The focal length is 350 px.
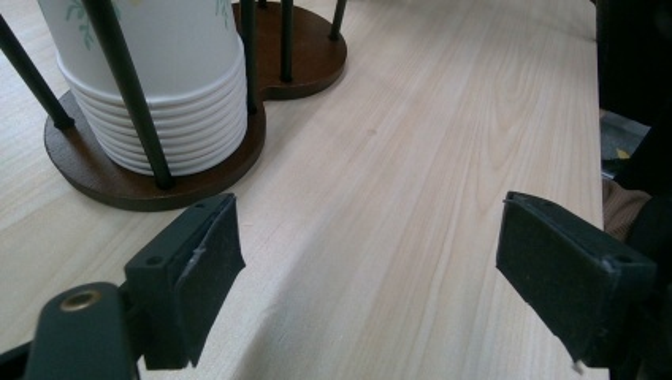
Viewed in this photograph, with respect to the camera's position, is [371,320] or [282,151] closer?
[371,320]

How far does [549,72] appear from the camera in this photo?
11.99 inches

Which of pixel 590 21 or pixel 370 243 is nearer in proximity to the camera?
pixel 370 243

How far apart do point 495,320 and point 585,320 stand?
0.102 metres

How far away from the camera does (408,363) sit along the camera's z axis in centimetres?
14.3

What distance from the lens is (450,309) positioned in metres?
0.160

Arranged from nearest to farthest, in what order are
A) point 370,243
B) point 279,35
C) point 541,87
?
1. point 370,243
2. point 279,35
3. point 541,87

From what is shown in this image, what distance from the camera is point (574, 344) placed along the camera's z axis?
0.071 metres

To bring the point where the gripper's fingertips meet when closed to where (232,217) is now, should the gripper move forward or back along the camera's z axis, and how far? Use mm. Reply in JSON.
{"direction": "back", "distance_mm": 18}

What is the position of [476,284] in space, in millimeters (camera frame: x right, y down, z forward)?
(69, 46, 169)

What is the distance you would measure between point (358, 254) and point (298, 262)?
0.097 ft

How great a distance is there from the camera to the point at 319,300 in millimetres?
152

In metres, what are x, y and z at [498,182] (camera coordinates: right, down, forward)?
(0.101, -0.005, 0.213)

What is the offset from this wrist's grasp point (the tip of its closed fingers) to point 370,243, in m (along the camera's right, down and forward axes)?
(0.007, 0.019, 0.059)

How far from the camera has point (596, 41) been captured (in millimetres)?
363

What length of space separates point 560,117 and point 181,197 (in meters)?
0.275

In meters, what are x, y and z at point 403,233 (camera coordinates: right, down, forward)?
(0.035, 0.023, 0.180)

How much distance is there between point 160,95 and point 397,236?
4.88 inches

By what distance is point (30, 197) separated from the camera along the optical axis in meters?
0.157

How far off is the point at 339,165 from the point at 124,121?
4.25 inches

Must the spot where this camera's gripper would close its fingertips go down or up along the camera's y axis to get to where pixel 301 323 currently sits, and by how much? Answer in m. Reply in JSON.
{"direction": "down", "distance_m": 0.049}

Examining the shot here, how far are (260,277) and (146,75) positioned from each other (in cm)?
9.2

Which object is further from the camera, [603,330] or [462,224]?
[462,224]

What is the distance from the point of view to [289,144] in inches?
7.93

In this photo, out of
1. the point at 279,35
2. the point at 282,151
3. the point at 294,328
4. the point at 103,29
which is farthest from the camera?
the point at 279,35

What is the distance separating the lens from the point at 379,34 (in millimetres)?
292

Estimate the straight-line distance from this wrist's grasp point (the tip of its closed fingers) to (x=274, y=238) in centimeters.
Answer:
6.7
